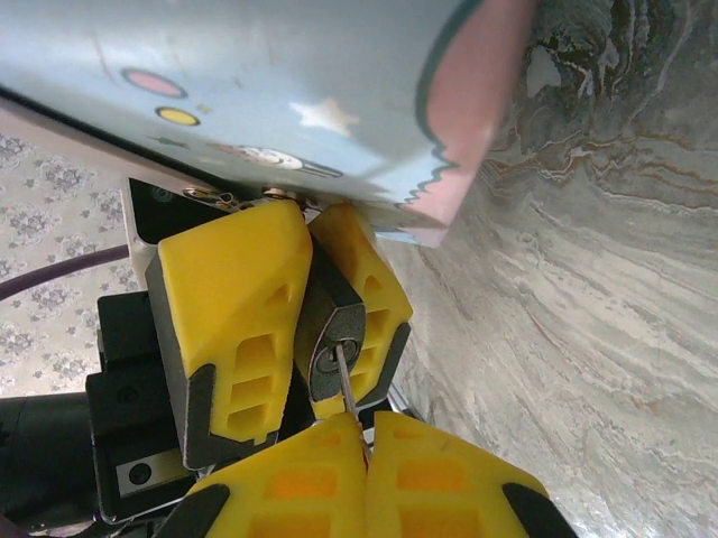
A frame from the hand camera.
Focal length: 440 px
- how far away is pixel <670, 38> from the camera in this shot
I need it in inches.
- Approximately 4in.
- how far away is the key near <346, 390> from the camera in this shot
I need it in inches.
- Approximately 4in.
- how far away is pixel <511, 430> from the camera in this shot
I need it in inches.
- Approximately 10in.
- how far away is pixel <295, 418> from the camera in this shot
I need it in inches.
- Approximately 5in.
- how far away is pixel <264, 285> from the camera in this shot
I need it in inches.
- Approximately 4in.
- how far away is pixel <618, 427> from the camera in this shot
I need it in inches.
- Approximately 7in.
